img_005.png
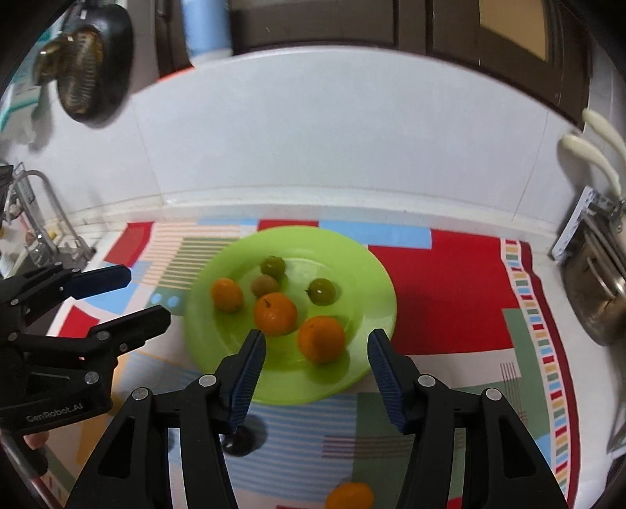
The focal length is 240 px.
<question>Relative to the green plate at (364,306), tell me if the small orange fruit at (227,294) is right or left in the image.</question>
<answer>Left.</answer>
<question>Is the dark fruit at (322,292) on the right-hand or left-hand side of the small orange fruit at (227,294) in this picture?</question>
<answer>Right.</answer>
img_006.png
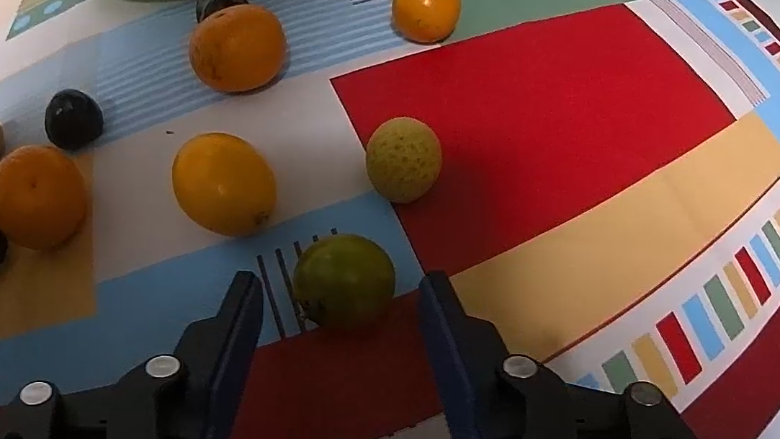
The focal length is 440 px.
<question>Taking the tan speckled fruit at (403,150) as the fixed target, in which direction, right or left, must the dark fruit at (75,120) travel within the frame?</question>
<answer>Right.</answer>
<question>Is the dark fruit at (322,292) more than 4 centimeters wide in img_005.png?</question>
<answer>No.</answer>
